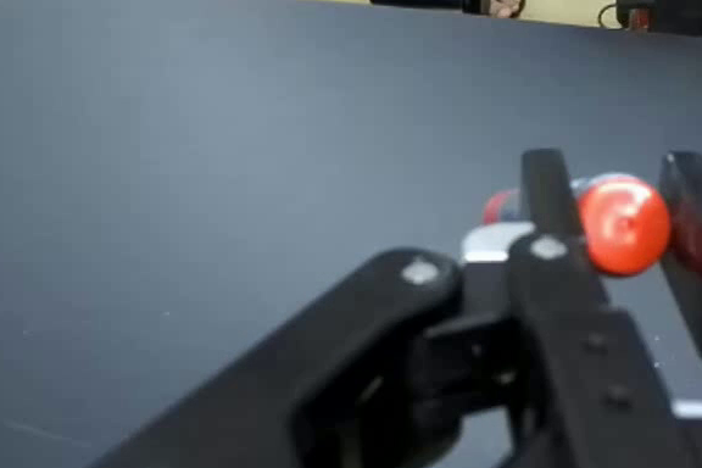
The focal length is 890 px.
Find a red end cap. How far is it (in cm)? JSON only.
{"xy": [623, 205], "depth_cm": 15.4}
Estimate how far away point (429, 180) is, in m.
0.48
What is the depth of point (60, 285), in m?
0.46
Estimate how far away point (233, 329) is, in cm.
43.6
